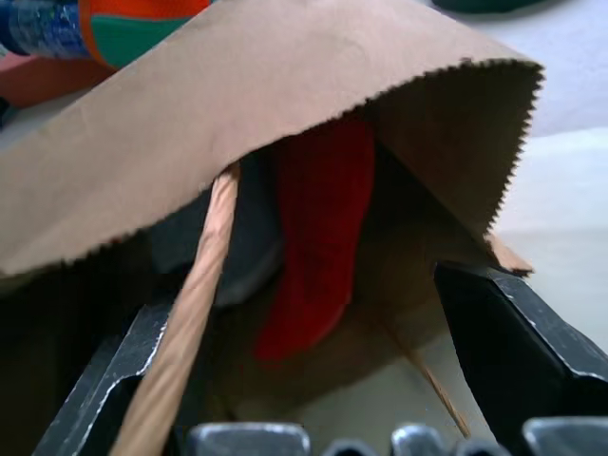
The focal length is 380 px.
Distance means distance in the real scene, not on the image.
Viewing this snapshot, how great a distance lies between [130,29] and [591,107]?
31.4cm

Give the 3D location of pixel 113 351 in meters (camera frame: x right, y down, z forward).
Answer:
(-0.031, 0.020, 0.062)

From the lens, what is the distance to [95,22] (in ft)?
0.965

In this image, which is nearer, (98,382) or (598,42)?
(98,382)

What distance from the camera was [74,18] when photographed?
30.5 centimetres

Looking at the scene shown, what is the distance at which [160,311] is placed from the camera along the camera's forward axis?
0.220 feet

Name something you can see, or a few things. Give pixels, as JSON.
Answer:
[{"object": "cord handle", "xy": [195, 313]}, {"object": "red chili plush toy", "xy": [318, 229]}, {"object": "grey fuzzy toy", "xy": [249, 237]}]

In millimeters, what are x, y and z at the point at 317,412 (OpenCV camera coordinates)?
(7, 68, 139)

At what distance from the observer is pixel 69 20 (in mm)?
306

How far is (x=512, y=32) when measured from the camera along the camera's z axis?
0.719ft

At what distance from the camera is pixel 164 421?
0.168 ft

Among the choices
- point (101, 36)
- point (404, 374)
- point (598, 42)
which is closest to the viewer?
point (404, 374)

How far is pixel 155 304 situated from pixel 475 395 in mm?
69

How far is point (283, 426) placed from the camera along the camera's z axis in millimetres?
52

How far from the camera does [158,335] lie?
6.3cm

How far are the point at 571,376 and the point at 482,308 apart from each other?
21 mm

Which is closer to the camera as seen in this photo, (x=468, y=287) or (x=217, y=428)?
(x=217, y=428)

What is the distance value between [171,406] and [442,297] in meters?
0.070
